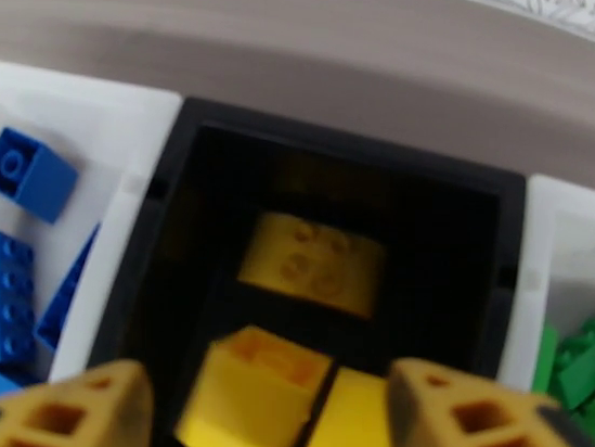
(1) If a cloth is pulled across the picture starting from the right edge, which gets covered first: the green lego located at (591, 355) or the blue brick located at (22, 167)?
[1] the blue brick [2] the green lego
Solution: [2] the green lego
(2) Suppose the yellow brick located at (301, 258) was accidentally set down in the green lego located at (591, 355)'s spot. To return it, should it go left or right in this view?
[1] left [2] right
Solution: [1] left
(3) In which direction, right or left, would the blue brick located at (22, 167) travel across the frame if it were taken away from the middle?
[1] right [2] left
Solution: [2] left
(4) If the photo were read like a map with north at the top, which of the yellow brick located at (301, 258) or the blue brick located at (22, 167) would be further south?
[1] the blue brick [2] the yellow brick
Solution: [2] the yellow brick
